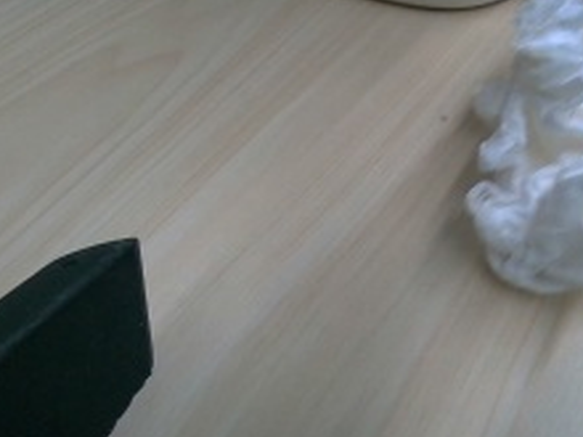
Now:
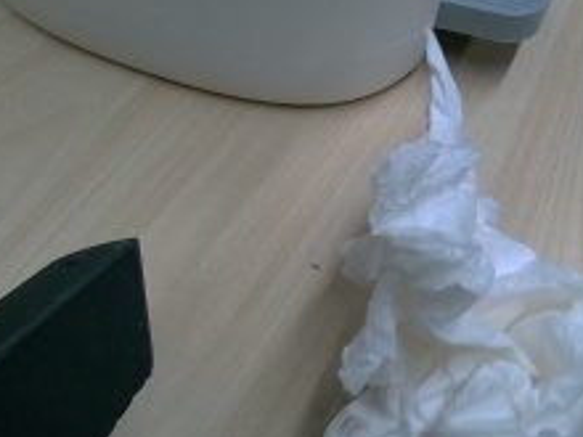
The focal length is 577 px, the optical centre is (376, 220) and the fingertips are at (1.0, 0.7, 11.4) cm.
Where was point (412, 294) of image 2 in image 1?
[538, 99]
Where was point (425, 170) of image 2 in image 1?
[557, 8]
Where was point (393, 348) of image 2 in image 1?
[522, 135]
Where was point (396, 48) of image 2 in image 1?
out of view
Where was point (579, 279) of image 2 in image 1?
out of view
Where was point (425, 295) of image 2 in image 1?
[550, 96]
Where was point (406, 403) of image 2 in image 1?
[527, 181]
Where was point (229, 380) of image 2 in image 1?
[380, 183]
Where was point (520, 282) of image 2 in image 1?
out of view
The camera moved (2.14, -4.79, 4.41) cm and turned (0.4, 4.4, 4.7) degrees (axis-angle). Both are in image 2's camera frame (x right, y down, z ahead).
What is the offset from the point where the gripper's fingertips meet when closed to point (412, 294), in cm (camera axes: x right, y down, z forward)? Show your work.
In image 1: (538, 99)
Lens distortion: small
Corrected for the turn = (538, 99) rotated by (-0.4, -4.4, -4.7) degrees = (481, 94)
Shift in y = 94 - 294 = -200 px
Pixels from centre = 94 - 220 = -126 px
Depth = (focal length × move down - pixels from centre × move ahead) / shift = (577 × (-4.79) - (-126) × 4.41) / (-200) = (-2763.83 - (-555.66)) / (-200) = -2208.17 / (-200) = 11.0 cm
Right of the camera = (x - centre x) × depth / focal length = (412 - 376) × 11.0 / 577 = 0.7 cm
Down from the camera = (y - centre y) × depth / focal length = (294 - 220) × 11.0 / 577 = 1.4 cm
Offset = (right, down, depth) - fingertips = (0.7, 1.4, 11.0) - (1.0, 0.7, 11.4) = (-0.3, 0.7, -0.4) cm
Would the fingertips close on that exact spot? yes
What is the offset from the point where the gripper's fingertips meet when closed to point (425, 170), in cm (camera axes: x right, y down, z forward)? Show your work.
In image 1: (557, 8)
Lens distortion: small
Corrected for the turn = (557, 8) rotated by (-0.4, -4.4, -4.7) degrees = (492, 5)
Shift in y = 5 - 170 = -165 px
Pixels from centre = 5 - 220 = -215 px
Depth = (focal length × move down - pixels from centre × move ahead) / shift = (577 × (-4.79) - (-215) × 4.41) / (-165) = (-2763.83 - (-948.15)) / (-165) = -1815.68 / (-165) = 11.0 cm
Right of the camera = (x - centre x) × depth / focal length = (425 - 376) × 11.0 / 577 = 0.9 cm
Down from the camera = (y - centre y) × depth / focal length = (170 - 220) × 11.0 / 577 = -1.0 cm
Offset = (right, down, depth) - fingertips = (0.9, -1.0, 11.0) - (1.0, 0.7, 11.4) = (-0.1, -1.7, -0.4) cm
Would the fingertips close on that exact spot? maybe
